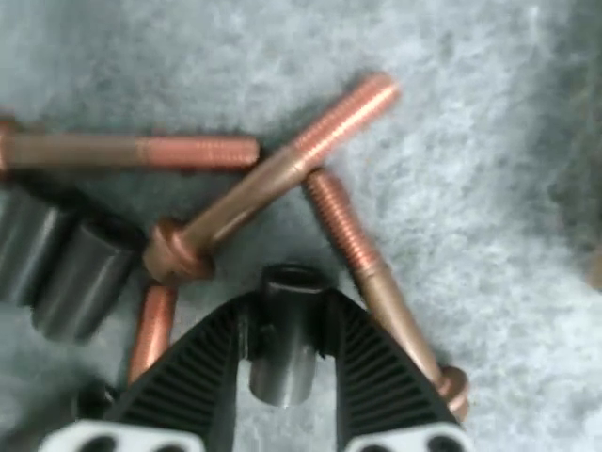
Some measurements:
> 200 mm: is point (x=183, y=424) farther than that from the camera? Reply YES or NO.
NO
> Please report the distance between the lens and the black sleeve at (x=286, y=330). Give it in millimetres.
110 mm
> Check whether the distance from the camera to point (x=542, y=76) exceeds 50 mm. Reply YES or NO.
YES
